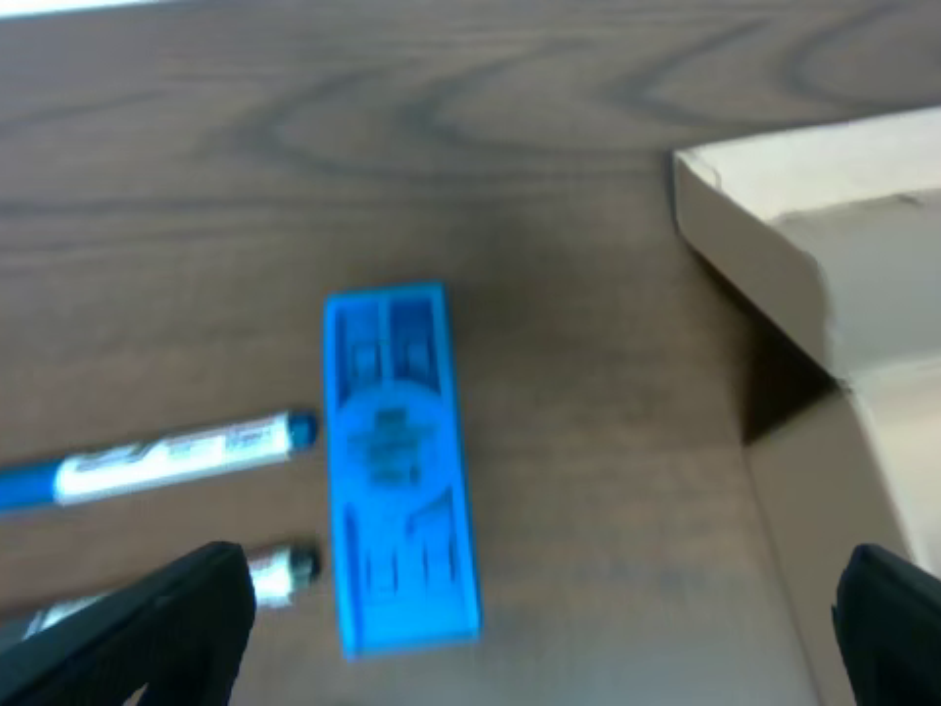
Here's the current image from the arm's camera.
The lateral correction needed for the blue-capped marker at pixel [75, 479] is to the left.
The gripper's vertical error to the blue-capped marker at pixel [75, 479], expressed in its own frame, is 0.08 m down.
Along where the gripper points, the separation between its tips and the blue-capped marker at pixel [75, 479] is 0.13 m.
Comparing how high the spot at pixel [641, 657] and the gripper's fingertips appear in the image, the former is lower.
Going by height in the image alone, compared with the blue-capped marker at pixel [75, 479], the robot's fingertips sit lower.
